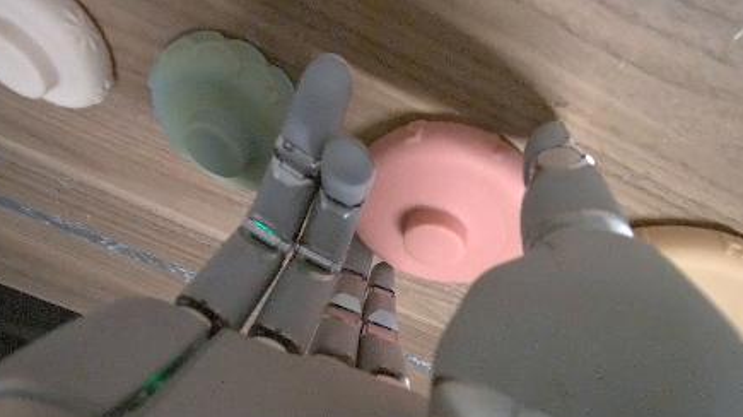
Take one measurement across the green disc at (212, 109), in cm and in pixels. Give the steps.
Actual size ~ 4.6 cm
Opposite edges: (190, 158), (245, 41)
Apparent size = sqrt((245 - 190)**2 + (158 - 41)**2) = 129 px
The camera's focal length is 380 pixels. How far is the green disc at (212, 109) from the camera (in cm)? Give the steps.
Distance = focal length * actual size / apparent size = 380 * 4.6 / 129 = 13.6 cm
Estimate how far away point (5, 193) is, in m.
0.275
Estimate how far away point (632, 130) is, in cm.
12.6
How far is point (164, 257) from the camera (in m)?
0.292
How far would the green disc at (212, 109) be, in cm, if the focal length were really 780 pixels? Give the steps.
Distance = focal length * actual size / apparent size = 780 * 4.6 / 129 = 27.8 cm
